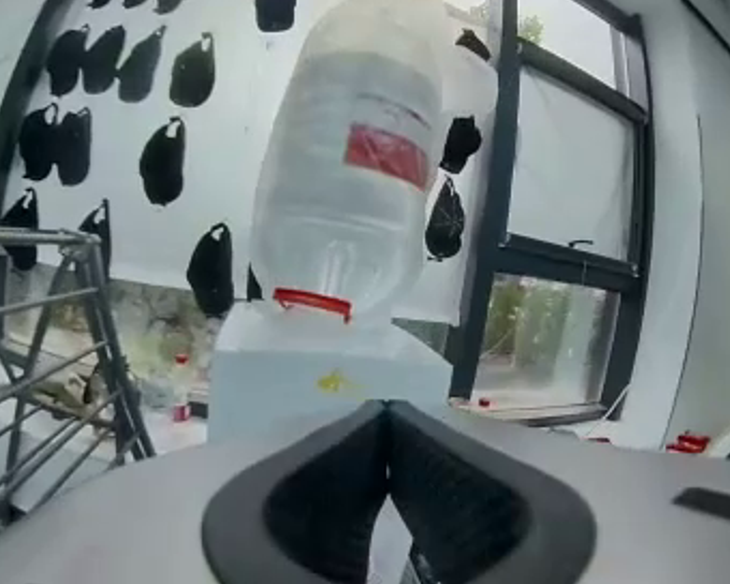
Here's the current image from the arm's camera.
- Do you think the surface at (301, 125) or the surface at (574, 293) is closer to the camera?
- The surface at (301, 125).
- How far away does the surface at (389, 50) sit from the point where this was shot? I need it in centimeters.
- 35.5 centimeters.
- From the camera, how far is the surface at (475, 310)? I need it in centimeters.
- 104.7 centimeters.
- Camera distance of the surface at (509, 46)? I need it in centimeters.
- 94.4 centimeters.
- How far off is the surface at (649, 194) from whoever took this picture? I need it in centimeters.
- 115.9 centimeters.
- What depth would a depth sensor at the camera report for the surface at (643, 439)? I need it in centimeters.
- 111.7 centimeters.
